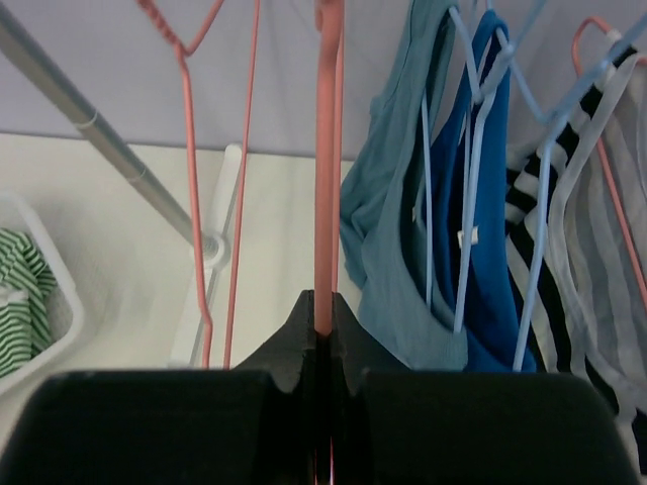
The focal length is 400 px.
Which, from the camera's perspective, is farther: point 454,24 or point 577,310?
point 577,310

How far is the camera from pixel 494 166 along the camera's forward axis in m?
0.270

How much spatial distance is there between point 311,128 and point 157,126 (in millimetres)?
255

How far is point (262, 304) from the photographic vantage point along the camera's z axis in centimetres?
58.3

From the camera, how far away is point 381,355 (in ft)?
0.279

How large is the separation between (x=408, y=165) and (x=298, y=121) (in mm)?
283

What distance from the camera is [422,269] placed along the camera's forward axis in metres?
0.306

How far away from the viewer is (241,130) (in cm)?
62.0

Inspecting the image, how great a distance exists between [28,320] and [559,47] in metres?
0.723

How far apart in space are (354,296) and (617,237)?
345 millimetres

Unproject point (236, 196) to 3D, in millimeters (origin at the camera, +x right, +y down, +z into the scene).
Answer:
(-147, -81, 637)

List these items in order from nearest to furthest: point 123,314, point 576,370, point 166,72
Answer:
point 576,370, point 166,72, point 123,314

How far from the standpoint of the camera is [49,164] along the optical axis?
683 millimetres

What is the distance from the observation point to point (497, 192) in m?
0.263

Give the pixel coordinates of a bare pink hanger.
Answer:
[326,152]

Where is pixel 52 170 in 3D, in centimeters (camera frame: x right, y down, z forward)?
(-47.8, -13.3, 67.9)

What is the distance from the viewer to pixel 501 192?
26.1cm

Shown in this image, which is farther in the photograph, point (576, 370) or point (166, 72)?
point (166, 72)
